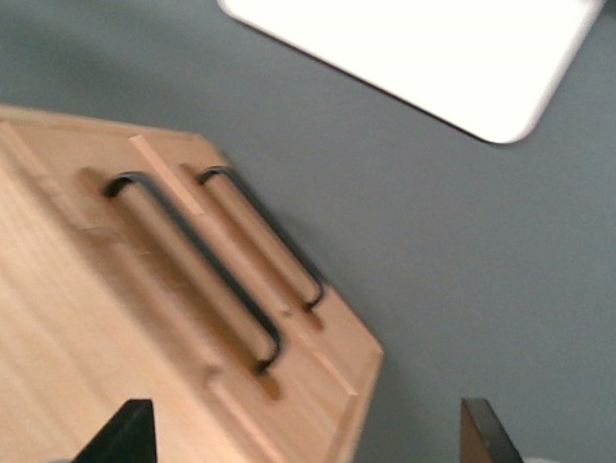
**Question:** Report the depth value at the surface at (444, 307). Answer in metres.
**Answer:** It's about 0.595 metres away.

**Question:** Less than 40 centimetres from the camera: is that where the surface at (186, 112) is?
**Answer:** no

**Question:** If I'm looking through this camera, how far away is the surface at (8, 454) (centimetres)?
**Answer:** 33.9 centimetres.

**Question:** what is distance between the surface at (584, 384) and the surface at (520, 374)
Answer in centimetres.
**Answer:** Roughly 7.0 centimetres in a straight line.

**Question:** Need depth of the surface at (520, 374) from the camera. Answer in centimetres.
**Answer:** That's 58.5 centimetres.

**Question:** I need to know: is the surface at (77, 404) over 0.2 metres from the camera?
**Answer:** yes

